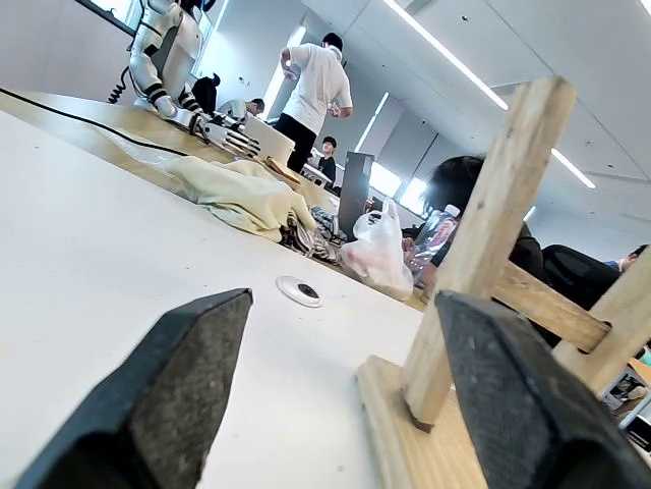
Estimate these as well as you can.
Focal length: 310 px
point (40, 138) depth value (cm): 33.2
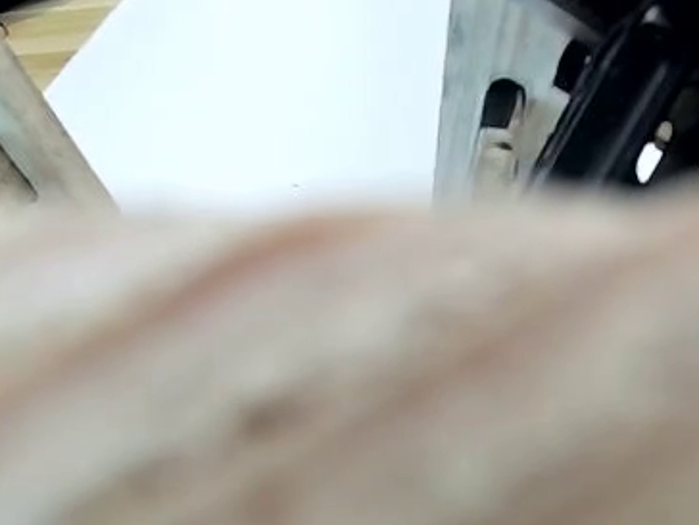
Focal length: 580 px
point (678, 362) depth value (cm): 5.8
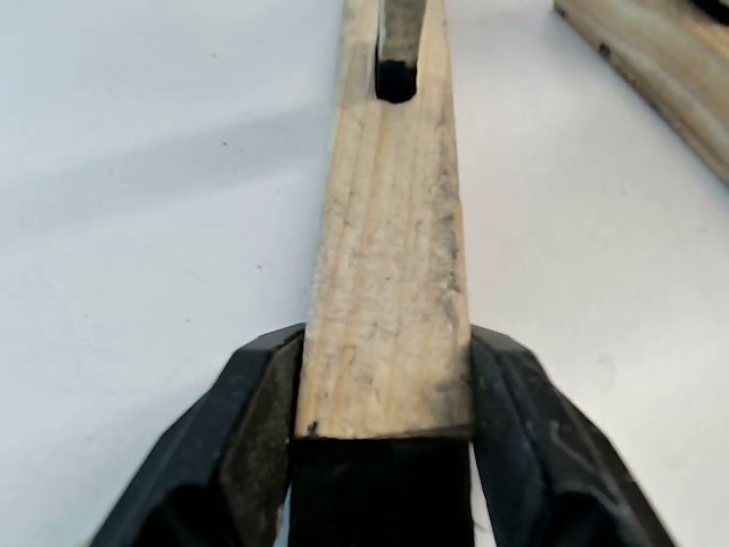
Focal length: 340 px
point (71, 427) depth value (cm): 8.6
